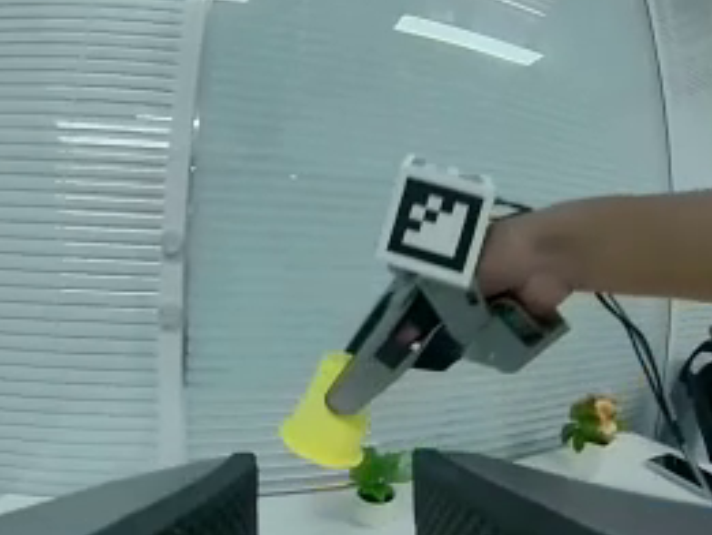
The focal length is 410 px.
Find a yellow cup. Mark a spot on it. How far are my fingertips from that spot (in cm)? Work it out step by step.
Where the fingertips would meet: pixel (357, 443), depth ≈ 11.0 cm
Yellow cup: pixel (323, 416), depth ≈ 30.1 cm
Ahead = object depth - fingertip depth = 30.1 - 11.0 = 19.1 cm
Right of the fingertips ≈ -1.2 cm
Down from the fingertips ≈ 7.0 cm
Distance = sqrt(ahead^2 + right^2 + down^2) = sqrt(19.1^2 + (-1.2)^2 + 7.0^2) = 20.4 cm
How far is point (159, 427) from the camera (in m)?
0.52
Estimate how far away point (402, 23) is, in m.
0.65
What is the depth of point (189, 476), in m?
0.08
